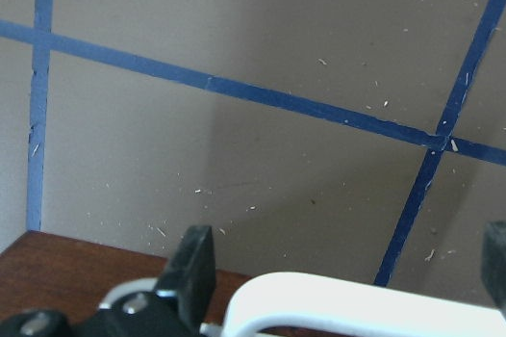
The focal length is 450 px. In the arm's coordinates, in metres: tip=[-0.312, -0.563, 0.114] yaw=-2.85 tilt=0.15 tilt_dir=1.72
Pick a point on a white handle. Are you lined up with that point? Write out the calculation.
White handle: pixel (366, 313)
Spot straight below the gripper: (342, 115)
Gap right in the image ≈ 0.006 m
Gap up in the image ≈ -0.028 m
Image right, in the arm's axes = (cos(yaw), sin(yaw)) = (cos(-2.85), sin(-2.85)) = (-0.958, -0.287)
Image up, in the arm's axes = (-sin(yaw), cos(yaw)) = (0.287, -0.958)
Move = gap right × image right + gap up × image up = 0.006 × (-0.958, -0.287) + (-0.028) × (0.287, -0.958) = (-0.014, 0.025) m
Target = tip + move = (-0.312, -0.563) + (-0.014, 0.025) = (-0.326, -0.538) m
Distance to move = √((-0.014)² + 0.025²) = 0.029 m
Lined up (within 0.02 m)? 0.029 ≥ 0.02, so no
